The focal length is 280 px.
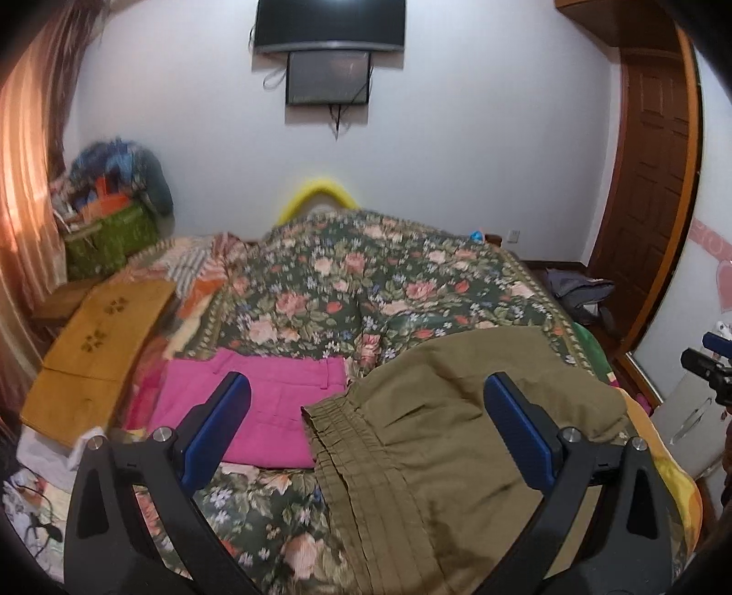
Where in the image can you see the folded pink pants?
[256, 403]

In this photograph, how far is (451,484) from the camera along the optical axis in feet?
0.632

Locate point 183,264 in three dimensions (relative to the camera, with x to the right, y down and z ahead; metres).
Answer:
(-0.588, -0.100, 0.754)

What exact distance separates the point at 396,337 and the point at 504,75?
5.578 feet

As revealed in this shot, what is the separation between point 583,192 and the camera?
5.175ft

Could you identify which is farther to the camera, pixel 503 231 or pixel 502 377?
pixel 503 231

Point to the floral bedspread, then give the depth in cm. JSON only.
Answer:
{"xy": [320, 283], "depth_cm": 55.5}

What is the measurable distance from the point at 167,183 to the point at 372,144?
117.2cm

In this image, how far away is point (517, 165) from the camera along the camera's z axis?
4.739 ft

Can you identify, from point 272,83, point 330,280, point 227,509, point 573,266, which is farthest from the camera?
point 573,266

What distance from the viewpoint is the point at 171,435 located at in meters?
0.063

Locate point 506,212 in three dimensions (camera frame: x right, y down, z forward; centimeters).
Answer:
(91.1, -54.4, 162.6)

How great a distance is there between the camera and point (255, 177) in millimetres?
1306

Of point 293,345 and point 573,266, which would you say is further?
point 573,266

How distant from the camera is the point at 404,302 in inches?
19.93

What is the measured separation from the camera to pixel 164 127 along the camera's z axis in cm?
101.8

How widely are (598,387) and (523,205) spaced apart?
1.691 m

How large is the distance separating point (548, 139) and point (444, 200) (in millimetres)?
895

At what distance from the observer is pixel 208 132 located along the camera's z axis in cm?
111.3
